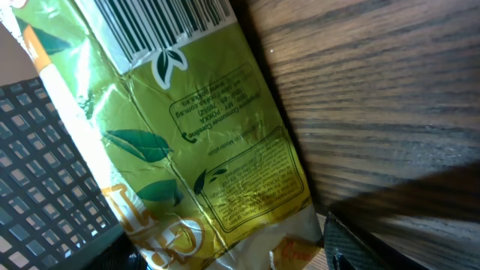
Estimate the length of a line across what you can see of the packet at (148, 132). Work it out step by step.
Actual size ~ 5.4 cm
Opposite edges: (87, 164), (261, 75)
Apparent size = sqrt((261 - 87)**2 + (164 - 75)**2) = 195 px
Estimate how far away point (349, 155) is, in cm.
7.6
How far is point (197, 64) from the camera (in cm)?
6.2
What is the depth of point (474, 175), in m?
0.054
